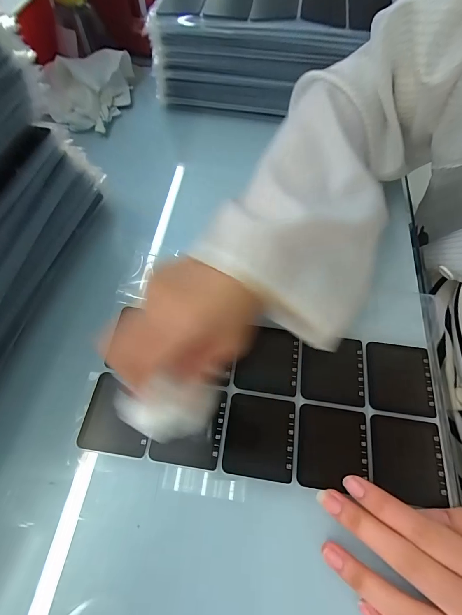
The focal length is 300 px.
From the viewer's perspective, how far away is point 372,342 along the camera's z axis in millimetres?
256

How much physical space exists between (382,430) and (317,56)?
37.8 centimetres

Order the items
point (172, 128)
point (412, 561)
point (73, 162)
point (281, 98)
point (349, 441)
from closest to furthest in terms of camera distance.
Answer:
point (412, 561) → point (349, 441) → point (73, 162) → point (281, 98) → point (172, 128)

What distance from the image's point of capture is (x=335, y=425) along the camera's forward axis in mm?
228

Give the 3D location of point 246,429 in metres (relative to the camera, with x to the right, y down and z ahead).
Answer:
(0.011, 0.091, 0.226)

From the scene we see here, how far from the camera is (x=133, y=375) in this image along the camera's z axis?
0.20 m

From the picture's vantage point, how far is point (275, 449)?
22.0 cm

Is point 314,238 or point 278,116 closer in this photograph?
point 314,238

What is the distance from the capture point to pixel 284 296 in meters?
0.21

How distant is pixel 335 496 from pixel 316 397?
0.217ft

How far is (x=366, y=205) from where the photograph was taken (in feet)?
0.76

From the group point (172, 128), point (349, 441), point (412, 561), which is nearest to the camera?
point (412, 561)

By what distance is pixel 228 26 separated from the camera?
1.049 ft

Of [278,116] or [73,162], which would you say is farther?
[278,116]

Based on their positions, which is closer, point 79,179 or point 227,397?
point 227,397

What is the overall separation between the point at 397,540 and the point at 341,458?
2.07 inches

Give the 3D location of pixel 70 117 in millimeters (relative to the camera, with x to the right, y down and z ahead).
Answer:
(-200, -237, 376)

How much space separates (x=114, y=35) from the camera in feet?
1.44

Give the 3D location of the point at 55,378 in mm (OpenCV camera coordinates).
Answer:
(-181, 73, 312)

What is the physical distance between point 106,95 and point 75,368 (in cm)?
35.1

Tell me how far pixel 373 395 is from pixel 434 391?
0.156 ft

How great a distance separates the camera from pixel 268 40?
0.32 metres

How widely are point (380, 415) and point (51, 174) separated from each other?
34.7 centimetres
